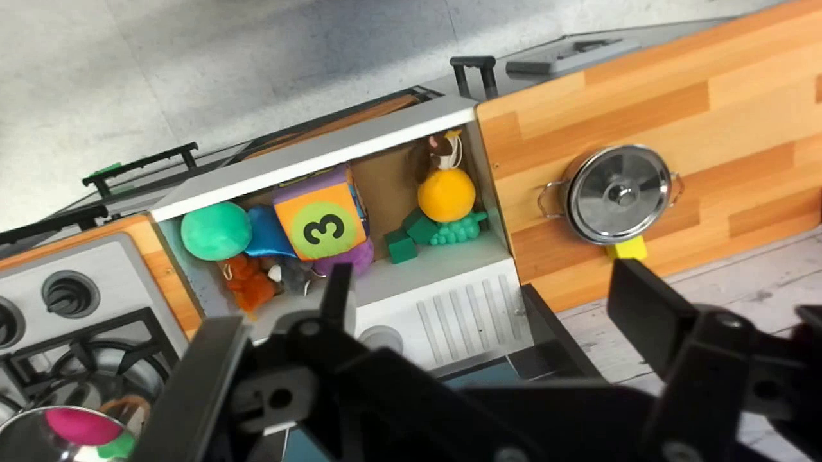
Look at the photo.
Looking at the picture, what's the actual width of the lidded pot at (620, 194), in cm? 9.7cm.
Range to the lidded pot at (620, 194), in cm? 42.9cm.
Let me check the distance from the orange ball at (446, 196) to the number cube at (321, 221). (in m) 0.130m.
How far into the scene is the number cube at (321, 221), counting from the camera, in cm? 46.3cm.
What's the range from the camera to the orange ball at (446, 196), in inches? 19.2in.
